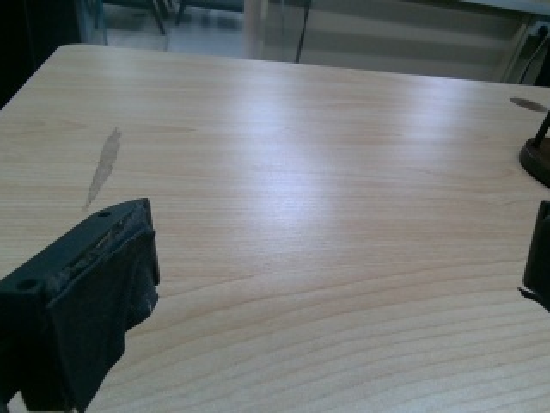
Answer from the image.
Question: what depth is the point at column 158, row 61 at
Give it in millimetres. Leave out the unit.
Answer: 396

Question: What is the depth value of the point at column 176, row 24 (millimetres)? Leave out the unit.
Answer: 3101

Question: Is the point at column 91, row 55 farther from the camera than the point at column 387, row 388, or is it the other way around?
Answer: point at column 91, row 55

